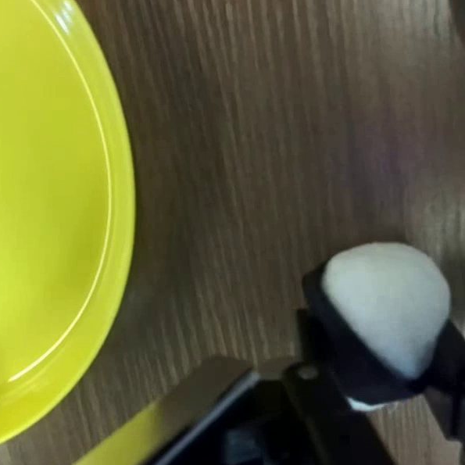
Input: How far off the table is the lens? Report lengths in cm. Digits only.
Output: 17.4
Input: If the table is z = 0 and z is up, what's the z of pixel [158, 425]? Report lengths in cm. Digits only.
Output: 8.5
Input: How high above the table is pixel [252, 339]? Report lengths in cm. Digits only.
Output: 0.0
